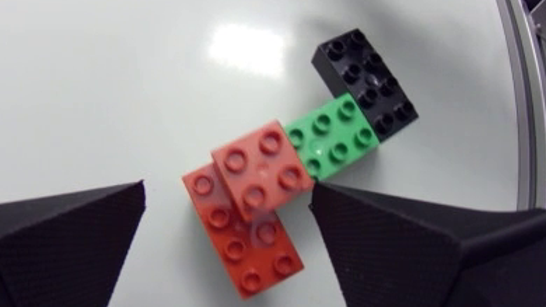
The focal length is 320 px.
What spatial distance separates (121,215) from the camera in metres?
0.093

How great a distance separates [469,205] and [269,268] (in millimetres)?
180

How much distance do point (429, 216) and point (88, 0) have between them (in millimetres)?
282

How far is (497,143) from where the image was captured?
0.237 meters

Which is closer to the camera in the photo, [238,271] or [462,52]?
[238,271]

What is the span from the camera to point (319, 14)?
24.0 centimetres

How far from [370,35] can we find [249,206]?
19.0cm

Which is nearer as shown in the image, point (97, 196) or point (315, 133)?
point (97, 196)

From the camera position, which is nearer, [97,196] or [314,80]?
[97,196]

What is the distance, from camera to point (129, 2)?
220mm

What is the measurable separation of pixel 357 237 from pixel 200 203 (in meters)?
0.073

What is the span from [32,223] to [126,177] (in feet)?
0.481

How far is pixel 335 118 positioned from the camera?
15.5 centimetres

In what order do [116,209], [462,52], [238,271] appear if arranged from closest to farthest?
[116,209] < [238,271] < [462,52]

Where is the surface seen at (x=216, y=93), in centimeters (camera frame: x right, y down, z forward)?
(-3.9, -4.1, 21.2)

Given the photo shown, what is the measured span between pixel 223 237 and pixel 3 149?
187 millimetres

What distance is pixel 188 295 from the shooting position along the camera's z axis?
0.179 meters

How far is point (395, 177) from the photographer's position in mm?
216

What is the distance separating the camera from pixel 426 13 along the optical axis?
26.0 cm

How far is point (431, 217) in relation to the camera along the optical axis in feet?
0.220

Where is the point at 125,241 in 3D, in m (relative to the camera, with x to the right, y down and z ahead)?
(-0.048, 0.031, 0.096)

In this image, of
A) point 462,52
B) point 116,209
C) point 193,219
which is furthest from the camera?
point 462,52

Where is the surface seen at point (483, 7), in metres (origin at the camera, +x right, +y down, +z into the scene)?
(0.253, -0.152, 0.281)
